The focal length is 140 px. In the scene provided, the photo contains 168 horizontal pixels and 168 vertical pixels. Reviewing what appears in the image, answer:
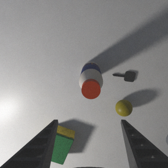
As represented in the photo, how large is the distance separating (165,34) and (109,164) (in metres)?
0.41

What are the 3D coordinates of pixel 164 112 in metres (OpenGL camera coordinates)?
(0.219, -0.078, -0.364)

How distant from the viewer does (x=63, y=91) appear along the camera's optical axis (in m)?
0.36

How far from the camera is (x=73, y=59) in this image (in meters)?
0.33

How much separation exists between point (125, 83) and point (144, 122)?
13.3 centimetres

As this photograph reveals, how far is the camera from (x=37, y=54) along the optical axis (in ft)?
1.08

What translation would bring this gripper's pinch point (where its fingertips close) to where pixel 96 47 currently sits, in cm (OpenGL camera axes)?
(2.5, 12.9, -16.1)

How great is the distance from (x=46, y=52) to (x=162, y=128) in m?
0.38

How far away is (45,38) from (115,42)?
0.17m

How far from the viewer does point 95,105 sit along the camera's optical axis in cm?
36.8

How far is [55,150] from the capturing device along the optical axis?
1.228 feet

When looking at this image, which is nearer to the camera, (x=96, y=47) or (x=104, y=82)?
(x=96, y=47)

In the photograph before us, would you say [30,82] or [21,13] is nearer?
[21,13]

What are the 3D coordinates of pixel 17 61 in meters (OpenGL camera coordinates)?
(-0.163, 0.056, -0.339)

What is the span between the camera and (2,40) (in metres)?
0.32

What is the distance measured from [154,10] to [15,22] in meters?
0.31

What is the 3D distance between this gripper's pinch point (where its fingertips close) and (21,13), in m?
0.29

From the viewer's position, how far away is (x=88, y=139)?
406mm

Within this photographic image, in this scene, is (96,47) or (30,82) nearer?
(96,47)

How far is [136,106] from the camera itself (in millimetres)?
363

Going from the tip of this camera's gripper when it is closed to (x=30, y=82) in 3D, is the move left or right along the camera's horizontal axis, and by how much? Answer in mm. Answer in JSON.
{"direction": "left", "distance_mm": 144}

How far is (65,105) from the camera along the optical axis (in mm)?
372

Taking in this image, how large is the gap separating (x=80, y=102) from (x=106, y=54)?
0.14m

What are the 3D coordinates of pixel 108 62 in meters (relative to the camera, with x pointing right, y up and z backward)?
(0.059, 0.053, -0.328)
